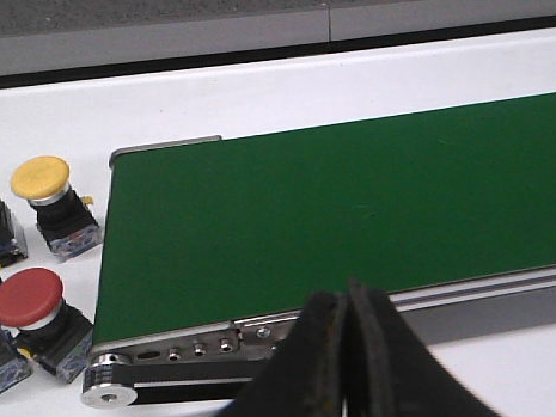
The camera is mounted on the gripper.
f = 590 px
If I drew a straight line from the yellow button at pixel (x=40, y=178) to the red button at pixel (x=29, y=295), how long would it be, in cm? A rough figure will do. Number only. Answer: 10
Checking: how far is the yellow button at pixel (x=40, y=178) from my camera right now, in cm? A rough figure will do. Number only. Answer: 40
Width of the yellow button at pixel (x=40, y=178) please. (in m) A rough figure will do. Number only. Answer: 0.04
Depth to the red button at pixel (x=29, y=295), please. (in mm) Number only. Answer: 338
